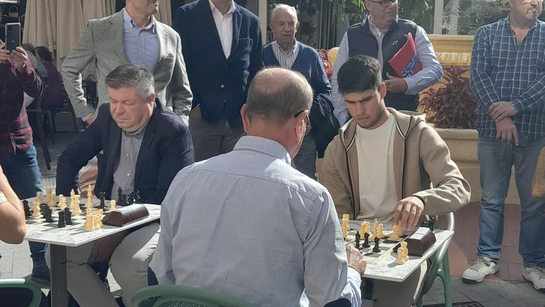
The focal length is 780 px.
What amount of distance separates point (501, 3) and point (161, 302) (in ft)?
37.0

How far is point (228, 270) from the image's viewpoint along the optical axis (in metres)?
2.46

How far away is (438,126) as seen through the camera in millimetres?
8095

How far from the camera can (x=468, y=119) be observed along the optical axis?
795 cm

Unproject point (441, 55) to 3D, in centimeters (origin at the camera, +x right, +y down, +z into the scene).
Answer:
(187, -108, 849)

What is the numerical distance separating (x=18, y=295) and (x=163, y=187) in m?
1.09

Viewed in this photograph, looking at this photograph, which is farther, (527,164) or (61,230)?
(527,164)

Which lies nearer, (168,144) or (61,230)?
(61,230)

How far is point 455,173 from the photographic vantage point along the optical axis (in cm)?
382

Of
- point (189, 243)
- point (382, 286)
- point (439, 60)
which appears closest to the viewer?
point (189, 243)

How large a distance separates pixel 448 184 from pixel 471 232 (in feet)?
10.6

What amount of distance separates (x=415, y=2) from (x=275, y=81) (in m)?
11.2

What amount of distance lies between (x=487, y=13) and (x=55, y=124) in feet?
24.5

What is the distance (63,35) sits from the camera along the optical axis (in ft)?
36.7

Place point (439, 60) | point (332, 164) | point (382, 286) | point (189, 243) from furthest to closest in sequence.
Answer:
point (439, 60) → point (332, 164) → point (382, 286) → point (189, 243)

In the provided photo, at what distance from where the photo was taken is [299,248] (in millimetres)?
2481

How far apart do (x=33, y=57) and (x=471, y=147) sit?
5854 millimetres

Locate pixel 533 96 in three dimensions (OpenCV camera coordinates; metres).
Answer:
(1.80, -0.39, 5.28)

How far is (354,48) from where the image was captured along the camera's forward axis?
18.9 feet

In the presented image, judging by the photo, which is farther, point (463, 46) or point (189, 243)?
point (463, 46)

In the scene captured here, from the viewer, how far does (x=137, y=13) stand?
210 inches

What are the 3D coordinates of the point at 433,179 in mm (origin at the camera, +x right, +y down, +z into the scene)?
(803, 129, 3839)

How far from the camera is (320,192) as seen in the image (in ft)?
8.11
